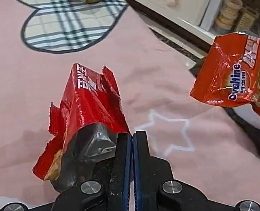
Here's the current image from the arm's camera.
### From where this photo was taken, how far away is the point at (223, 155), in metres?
0.233 metres

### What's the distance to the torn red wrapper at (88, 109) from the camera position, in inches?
4.8 inches

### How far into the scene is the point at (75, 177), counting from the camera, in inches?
4.7 inches

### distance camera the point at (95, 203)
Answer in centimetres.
7.8 centimetres

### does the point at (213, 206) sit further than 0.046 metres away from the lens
yes

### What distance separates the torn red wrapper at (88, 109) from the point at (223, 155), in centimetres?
16.5 centimetres

